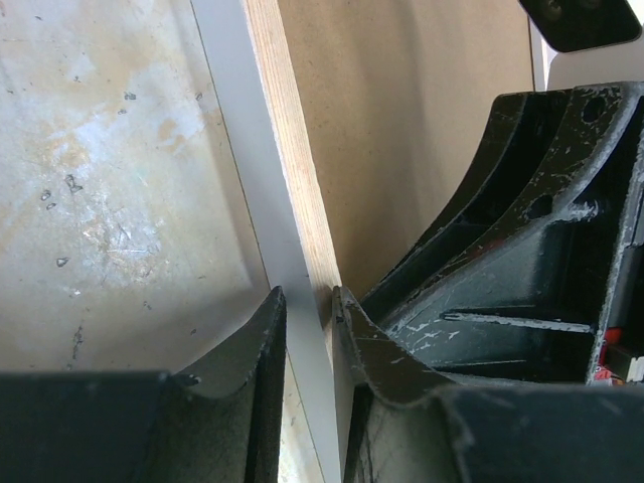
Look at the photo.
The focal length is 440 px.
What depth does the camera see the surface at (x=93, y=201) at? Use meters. 0.108 m
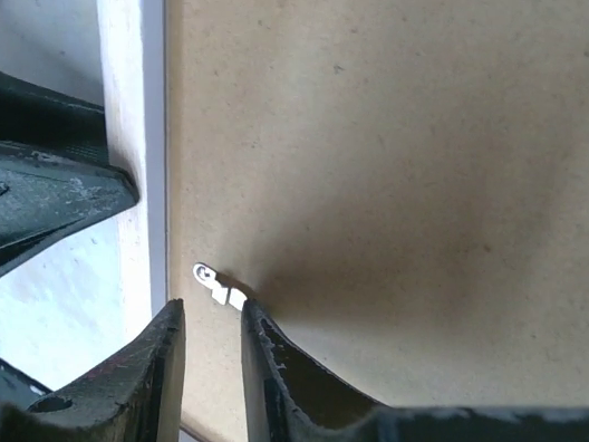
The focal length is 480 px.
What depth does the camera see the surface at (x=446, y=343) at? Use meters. 0.124 m
